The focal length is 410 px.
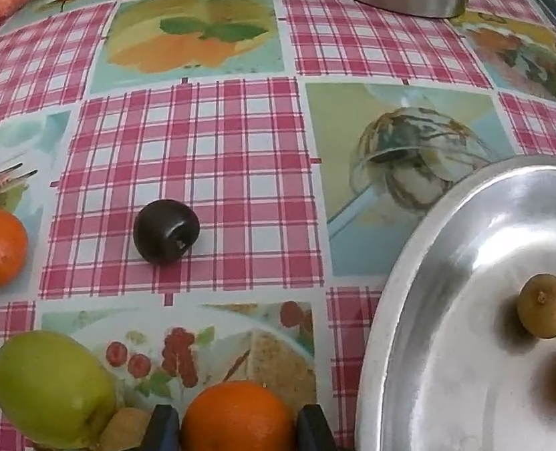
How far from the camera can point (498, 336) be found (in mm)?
149

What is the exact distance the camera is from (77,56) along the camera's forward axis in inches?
9.46

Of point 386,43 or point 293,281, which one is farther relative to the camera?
point 386,43

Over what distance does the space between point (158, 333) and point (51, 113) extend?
0.519ft

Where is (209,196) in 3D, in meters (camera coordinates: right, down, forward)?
(-0.030, -0.013, 0.180)

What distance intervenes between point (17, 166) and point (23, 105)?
0.056 metres

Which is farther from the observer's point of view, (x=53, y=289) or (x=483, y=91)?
(x=483, y=91)

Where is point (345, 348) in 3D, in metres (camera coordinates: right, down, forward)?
(0.026, 0.045, 0.147)

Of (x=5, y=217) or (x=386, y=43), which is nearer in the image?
(x=5, y=217)

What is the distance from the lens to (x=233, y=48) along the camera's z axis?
23.6 cm

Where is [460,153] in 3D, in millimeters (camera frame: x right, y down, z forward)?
(95, -41, 198)

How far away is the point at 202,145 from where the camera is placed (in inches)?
7.70

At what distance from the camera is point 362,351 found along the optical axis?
0.147 m

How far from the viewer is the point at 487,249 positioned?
0.161 metres

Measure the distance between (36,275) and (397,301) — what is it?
0.497ft

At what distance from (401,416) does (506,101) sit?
202 mm

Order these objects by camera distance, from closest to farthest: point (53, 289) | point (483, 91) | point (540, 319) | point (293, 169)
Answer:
1. point (540, 319)
2. point (53, 289)
3. point (293, 169)
4. point (483, 91)

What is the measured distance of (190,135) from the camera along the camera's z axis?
199 mm

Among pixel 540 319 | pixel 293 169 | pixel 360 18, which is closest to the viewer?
pixel 540 319

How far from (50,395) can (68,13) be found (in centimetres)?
30.9

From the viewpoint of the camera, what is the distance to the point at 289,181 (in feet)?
0.606

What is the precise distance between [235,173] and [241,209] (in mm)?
19

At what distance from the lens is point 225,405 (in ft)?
0.353
